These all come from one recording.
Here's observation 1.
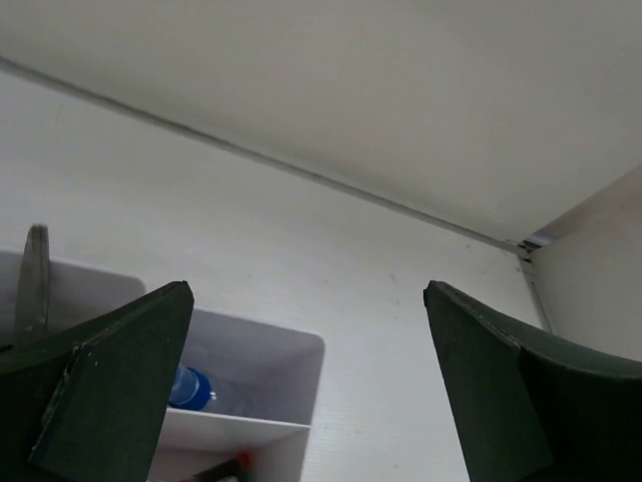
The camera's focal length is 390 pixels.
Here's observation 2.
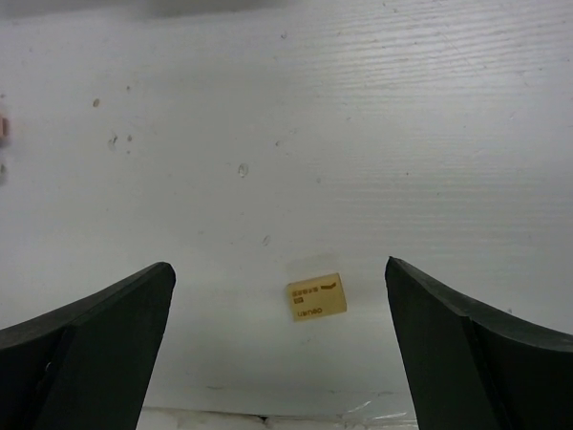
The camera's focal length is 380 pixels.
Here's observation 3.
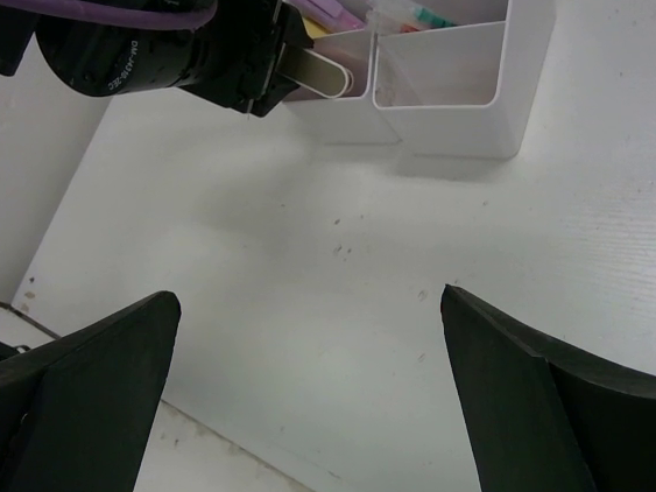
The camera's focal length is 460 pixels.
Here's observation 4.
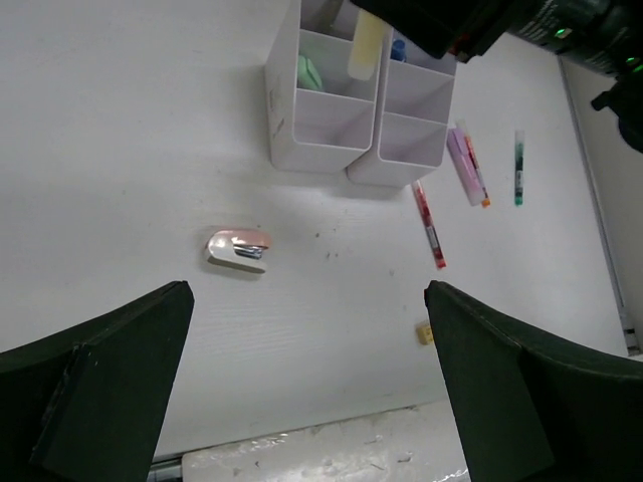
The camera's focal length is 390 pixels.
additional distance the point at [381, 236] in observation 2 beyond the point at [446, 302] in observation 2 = 129 millimeters
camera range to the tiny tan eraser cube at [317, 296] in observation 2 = 221 millimeters
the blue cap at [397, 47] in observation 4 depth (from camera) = 417 millimeters
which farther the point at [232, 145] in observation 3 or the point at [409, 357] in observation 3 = The point at [232, 145] in observation 3
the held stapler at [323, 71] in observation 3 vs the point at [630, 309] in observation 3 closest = The point at [630, 309] in observation 3
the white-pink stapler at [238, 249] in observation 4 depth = 394 millimeters
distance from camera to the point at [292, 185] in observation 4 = 463 millimeters
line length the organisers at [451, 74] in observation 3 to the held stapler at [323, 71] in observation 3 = 98 millimeters
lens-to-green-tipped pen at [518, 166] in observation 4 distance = 648 millimeters
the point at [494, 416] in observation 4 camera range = 93 millimeters
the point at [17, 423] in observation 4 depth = 66 millimeters
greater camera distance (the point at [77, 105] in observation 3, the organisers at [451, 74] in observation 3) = The point at [77, 105] in observation 3
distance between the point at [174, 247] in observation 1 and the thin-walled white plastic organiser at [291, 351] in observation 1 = 186 millimeters
